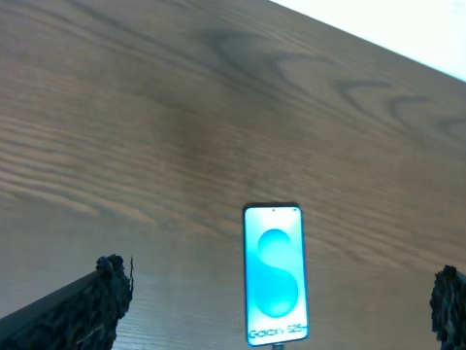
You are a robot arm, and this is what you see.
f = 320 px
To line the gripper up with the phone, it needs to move 0.3 in to the left.
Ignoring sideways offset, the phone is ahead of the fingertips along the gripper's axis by 8.6 in.
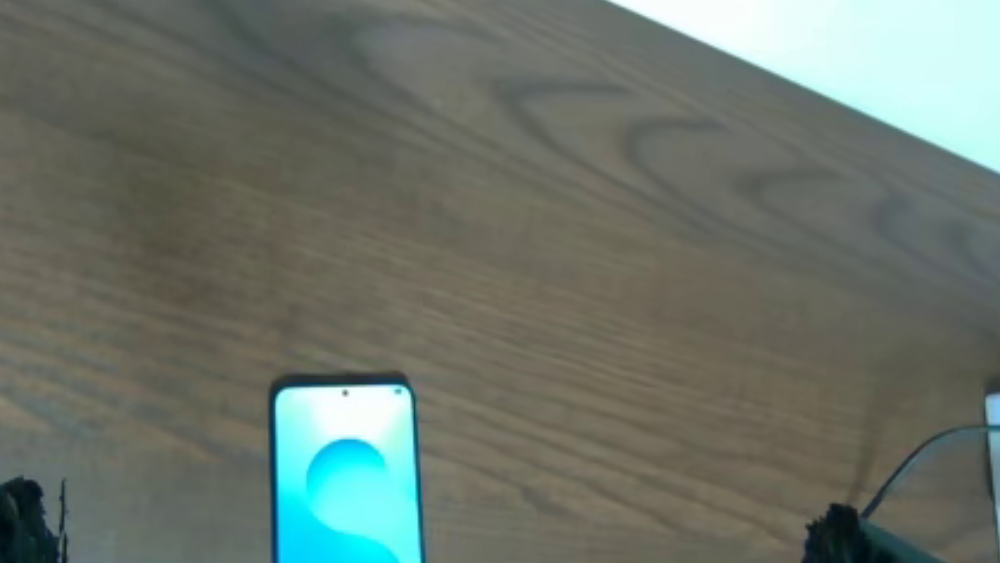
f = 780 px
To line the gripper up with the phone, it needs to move 1.6 in to the left.
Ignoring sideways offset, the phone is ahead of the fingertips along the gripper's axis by 8.9 in.
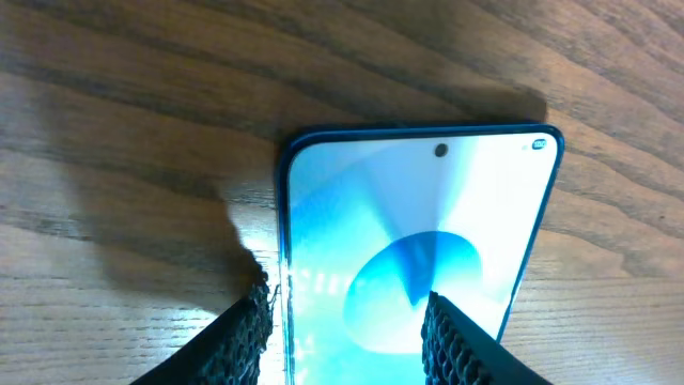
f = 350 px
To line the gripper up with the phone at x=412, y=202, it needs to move 0.7 in to the right.
